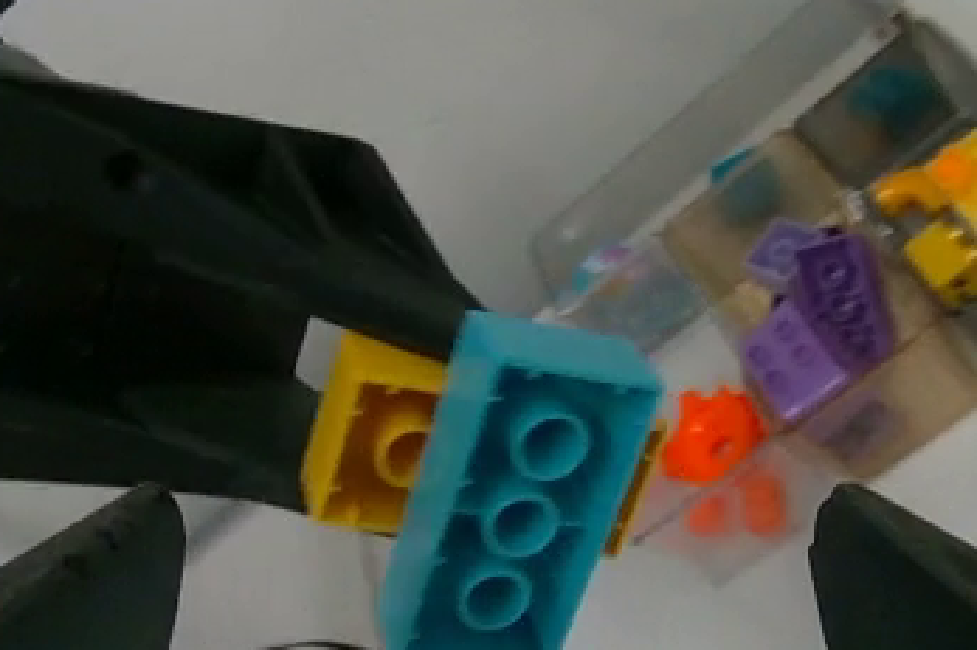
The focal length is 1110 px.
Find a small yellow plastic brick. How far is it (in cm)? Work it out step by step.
Location: (364, 454)
Endpoints: (342, 524), (396, 346)
Size in the image = √((396 - 342)² + (524 - 346)²) = 186 px
Real size ≈ 3.5 cm
Distance = focal length · real size / size in the image = 1110 · 3.5 / 186 = 20.9 cm
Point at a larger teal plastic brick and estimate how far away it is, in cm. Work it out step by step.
Location: (544, 415)
Endpoints: (421, 475), (607, 531)
Size in the image = √((607 - 421)² + (531 - 475)²) = 194 px
Real size ≈ 3.4 cm
Distance = focal length · real size / size in the image = 1110 · 3.4 / 194 = 19.5 cm
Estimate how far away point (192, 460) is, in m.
0.23
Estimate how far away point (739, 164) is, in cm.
61.8
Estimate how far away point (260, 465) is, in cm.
22.6
